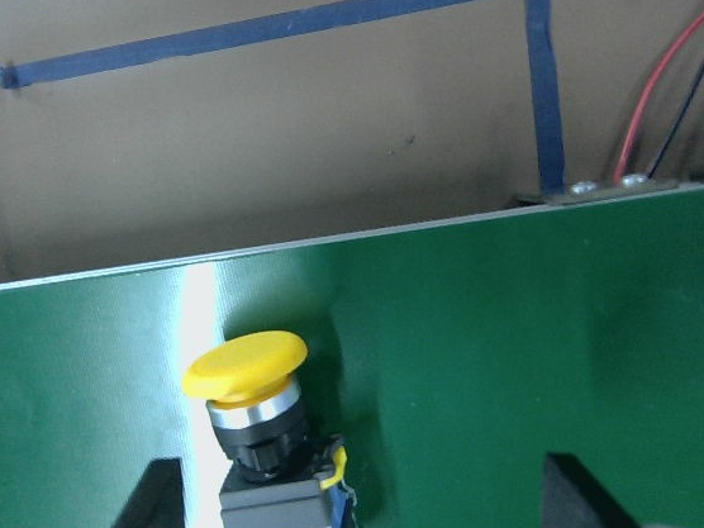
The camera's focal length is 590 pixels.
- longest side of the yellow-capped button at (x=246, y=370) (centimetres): 4
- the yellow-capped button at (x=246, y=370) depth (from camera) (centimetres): 17
